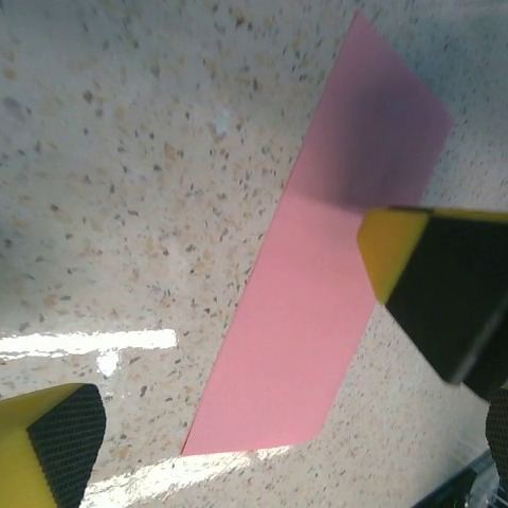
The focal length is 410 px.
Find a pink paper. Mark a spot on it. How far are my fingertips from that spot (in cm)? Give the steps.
Where the fingertips would meet: pixel (294, 404), depth ≈ 9.3 cm
Pink paper: pixel (379, 129), depth ≈ 18.9 cm
Forward = object depth - fingertip depth = 18.9 - 9.3 = 9.6 cm
Right of the fingertips ≈ 4.0 cm
Down from the fingertips ≈ -9.1 cm
Distance = √(forward² + right² + down²) = √(9.6² + 4.0² + (-9.1)²) = 13.8 cm
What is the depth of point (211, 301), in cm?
15.3
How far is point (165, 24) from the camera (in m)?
0.112
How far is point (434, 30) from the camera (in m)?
0.193
